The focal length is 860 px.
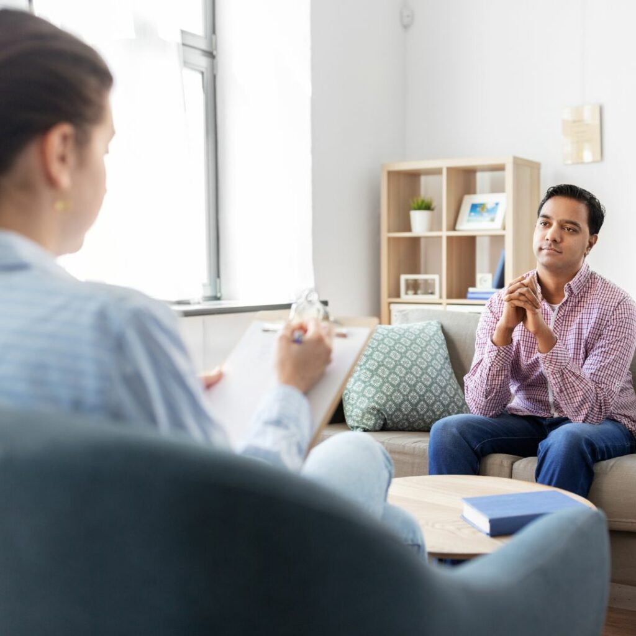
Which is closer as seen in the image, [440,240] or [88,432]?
[88,432]

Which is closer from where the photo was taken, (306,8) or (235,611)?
(235,611)

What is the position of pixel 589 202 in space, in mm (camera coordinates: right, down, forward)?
(869, -369, 2766)

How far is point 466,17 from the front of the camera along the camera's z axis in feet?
16.0

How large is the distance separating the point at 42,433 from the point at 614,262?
13.8ft

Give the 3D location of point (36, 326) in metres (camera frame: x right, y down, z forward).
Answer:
(-0.25, 0.01, 0.76)

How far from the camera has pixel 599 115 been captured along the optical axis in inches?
176

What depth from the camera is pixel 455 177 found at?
4.63m

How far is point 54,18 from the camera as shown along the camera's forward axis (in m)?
3.15

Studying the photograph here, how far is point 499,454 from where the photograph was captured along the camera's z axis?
264cm

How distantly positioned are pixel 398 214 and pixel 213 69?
1.29 metres

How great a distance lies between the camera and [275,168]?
4.25m

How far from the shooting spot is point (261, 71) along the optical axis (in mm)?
4238

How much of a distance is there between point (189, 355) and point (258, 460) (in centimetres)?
15

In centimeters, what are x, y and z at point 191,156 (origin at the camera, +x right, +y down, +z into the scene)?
(-58, -74, 396)

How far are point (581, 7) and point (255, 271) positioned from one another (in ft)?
7.26

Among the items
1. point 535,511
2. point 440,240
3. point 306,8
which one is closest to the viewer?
point 535,511

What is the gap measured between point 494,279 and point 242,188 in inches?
55.4

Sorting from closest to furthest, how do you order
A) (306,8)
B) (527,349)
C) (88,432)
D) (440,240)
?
(88,432)
(527,349)
(306,8)
(440,240)

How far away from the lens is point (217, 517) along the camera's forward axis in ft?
2.13

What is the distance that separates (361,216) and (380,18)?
1117 millimetres

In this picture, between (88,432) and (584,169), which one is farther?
(584,169)

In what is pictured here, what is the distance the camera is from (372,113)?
187 inches
